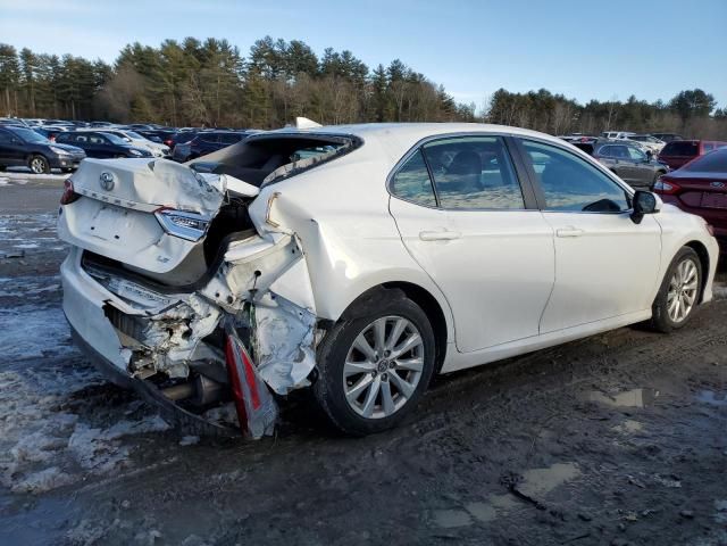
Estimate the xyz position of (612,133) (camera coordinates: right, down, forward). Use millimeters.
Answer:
(21150, -11804, 50406)

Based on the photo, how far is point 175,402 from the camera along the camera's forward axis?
113 inches

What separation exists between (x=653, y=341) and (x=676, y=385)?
3.13 feet

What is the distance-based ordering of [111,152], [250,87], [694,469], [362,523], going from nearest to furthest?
1. [362,523]
2. [694,469]
3. [111,152]
4. [250,87]

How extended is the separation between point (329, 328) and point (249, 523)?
0.97 metres

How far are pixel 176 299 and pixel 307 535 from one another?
1.24 m

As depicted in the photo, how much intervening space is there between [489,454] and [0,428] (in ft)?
8.61

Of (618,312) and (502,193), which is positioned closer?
(502,193)

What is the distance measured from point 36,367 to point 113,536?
1.93 metres

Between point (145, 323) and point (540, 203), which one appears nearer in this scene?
point (145, 323)

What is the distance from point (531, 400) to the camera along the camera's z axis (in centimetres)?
382

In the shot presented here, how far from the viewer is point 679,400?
391 centimetres

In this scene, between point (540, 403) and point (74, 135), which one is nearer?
point (540, 403)

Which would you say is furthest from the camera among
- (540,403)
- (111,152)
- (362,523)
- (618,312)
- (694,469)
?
(111,152)

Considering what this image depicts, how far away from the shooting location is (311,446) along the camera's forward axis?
3197 millimetres

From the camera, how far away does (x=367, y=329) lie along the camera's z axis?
3152 millimetres

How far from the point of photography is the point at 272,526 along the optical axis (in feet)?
8.39

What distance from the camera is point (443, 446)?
323 centimetres

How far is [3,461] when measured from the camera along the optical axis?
293 centimetres

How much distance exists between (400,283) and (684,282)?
10.8 feet

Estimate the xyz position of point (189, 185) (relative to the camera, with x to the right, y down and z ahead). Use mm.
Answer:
(-878, -438, 2992)

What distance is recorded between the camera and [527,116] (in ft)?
219

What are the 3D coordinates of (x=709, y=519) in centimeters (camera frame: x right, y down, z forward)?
(155, 110, 266)
